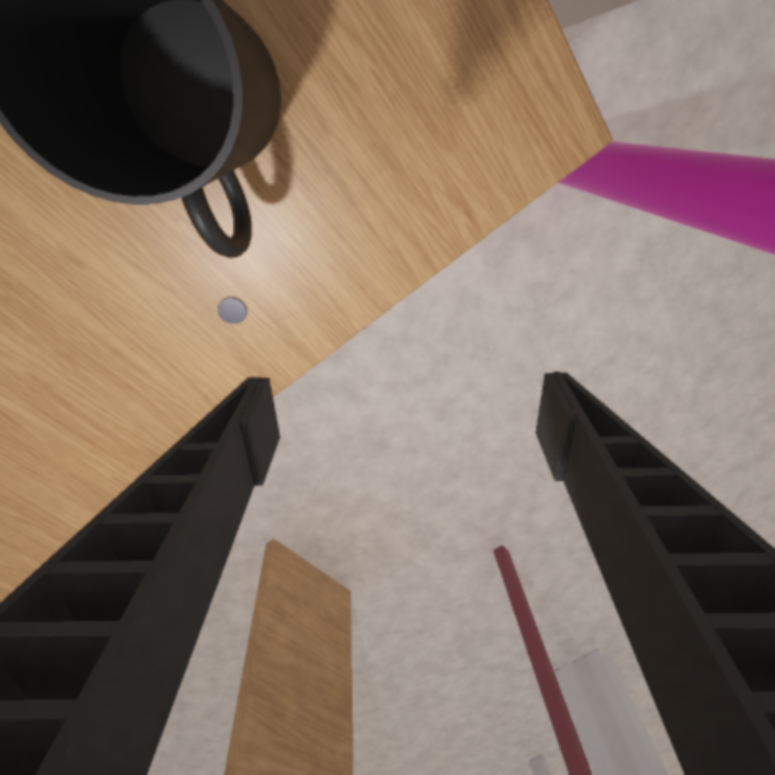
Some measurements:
lateral correction for the coin at pixel (232, 311) ... left
lateral correction for point (564, 90) ... right
lateral correction for the mug at pixel (120, 66) ... left
lateral correction for point (52, 423) ... left
the mug at pixel (120, 66) depth (from camera) (centimeters) ... 23.7
fingertip plane to the coin at pixel (232, 311) (centimeters) ... 19.3
point (52, 423) depth from viewpoint (centimeters) ... 33.1
jaw tips to point (564, 90) forward along the gripper's pointing direction (centimeters) ... 22.2
